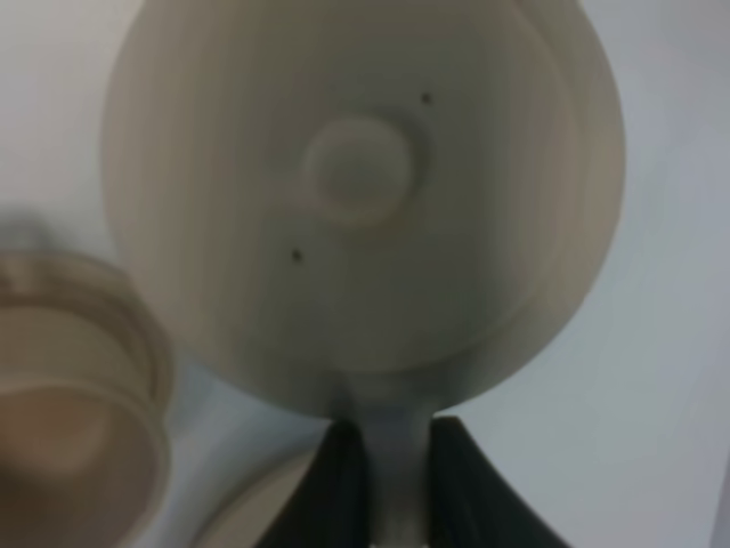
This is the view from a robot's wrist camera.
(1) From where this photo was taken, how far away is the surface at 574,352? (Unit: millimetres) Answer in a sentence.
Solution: The surface at 574,352 lies at roughly 296 millimetres from the camera.
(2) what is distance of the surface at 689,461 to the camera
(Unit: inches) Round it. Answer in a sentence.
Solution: The z-distance from the camera to the surface at 689,461 is 16 inches.
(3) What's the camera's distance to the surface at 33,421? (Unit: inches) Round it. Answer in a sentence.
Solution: The surface at 33,421 has a depth from the camera of 7 inches.
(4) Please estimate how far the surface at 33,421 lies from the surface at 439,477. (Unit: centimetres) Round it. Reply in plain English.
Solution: Straight-line distance, the surface at 33,421 to the surface at 439,477: 12 centimetres.
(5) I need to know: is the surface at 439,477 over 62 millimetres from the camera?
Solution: Yes
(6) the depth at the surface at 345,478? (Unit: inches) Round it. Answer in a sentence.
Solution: The range from the camera to the surface at 345,478 is 4 inches.
